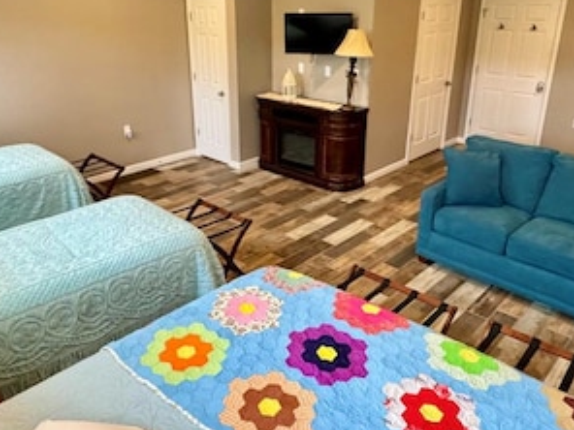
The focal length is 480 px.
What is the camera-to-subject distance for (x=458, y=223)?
3201 millimetres

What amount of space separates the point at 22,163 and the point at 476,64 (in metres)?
5.01

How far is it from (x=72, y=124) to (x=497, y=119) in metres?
4.79

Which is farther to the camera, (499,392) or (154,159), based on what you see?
(154,159)

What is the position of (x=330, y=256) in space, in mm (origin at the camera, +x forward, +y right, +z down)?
(3613, 321, 293)

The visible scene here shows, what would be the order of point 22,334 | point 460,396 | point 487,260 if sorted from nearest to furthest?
point 460,396
point 22,334
point 487,260

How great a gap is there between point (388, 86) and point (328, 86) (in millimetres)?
599

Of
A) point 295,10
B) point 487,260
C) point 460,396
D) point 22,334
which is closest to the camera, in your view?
point 460,396

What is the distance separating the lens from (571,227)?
3052 mm

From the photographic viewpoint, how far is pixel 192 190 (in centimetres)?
484

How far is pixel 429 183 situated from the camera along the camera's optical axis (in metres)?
4.96

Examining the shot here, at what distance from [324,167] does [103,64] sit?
2426mm

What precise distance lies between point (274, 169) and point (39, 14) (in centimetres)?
267

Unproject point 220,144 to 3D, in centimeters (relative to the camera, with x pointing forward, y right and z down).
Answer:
(551, -77, -83)

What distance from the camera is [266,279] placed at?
2.22 m

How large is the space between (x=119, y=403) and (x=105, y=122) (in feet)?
12.9

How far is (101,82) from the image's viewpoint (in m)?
4.76

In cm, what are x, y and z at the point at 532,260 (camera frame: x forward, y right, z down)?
(294, 147, 26)

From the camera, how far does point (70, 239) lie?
8.17 ft

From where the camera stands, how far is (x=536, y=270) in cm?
295

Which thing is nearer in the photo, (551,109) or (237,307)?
(237,307)

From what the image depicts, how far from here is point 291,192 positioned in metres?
4.81
